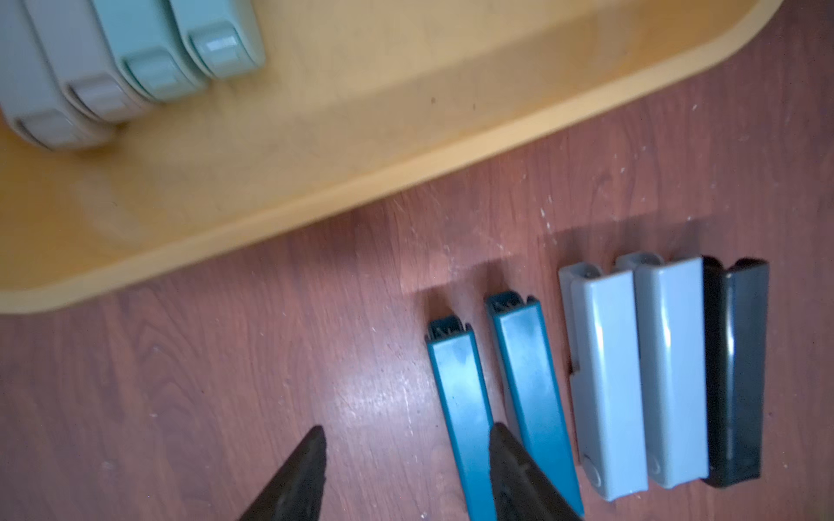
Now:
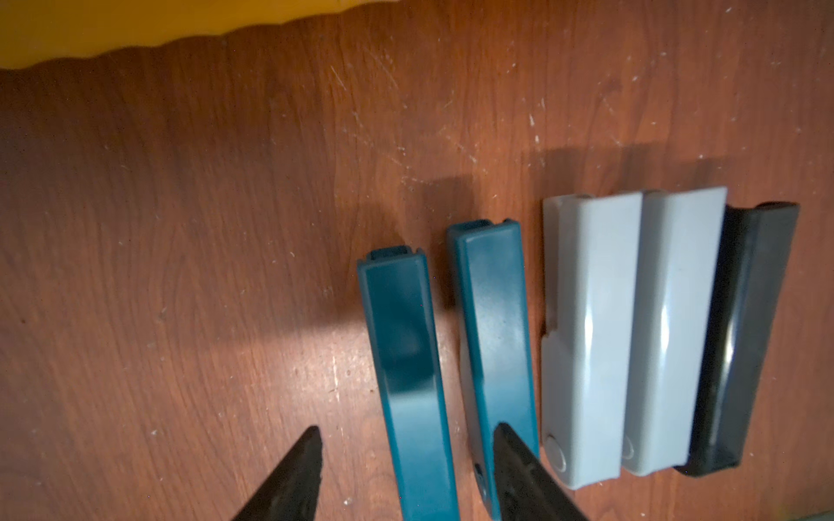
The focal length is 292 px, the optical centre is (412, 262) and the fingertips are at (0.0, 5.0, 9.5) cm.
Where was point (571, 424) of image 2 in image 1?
[600, 446]
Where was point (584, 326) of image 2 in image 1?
[599, 371]
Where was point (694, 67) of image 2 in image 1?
[671, 153]
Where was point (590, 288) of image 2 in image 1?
[600, 343]
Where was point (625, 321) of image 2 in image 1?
[633, 364]
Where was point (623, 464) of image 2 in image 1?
[651, 478]
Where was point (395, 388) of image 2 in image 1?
[458, 425]
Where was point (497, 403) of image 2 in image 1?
[537, 433]
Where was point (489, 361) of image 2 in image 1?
[527, 403]
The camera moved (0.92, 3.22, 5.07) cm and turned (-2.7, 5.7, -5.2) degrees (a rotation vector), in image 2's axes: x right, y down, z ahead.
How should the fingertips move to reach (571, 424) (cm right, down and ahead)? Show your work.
Same point in image 1: (600, 446)
Lens distortion: small
Corrected for the turn = (600, 446) rotated by (2.7, -5.7, 5.2) degrees = (542, 432)
Disparity in x = 542 - 571 = -29 px
Pixels from centre = 542 - 412 = 130 px
Depth = (focal length * move right - pixels from centre * move ahead) / disparity = (292 * 0.92 - 130 * 5.07) / (-29) = (268.64 - 659.1) / (-29) = -390.46 / (-29) = 13.5 cm
Right of the camera: about 7.4 cm
Down from the camera: about 7.1 cm
Offset = (right, down, depth) - fingertips = (7.4, 7.1, 13.5) - (0.0, 5.0, 9.5) = (7.4, 2.1, 4.0) cm
If I closed now, would that point be between the fingertips? no
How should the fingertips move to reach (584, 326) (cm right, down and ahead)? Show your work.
Same point in image 1: (599, 371)
Lens distortion: small, but non-square pixels can throw off triangulation
Depth by eye: about 12.8 cm
Right of the camera: about 7.5 cm
Down from the camera: about 2.6 cm
Offset = (right, down, depth) - fingertips = (7.5, 2.6, 12.8) - (0.0, 5.0, 9.5) = (7.5, -2.4, 3.3) cm
If I closed now, would that point be between the fingertips? no
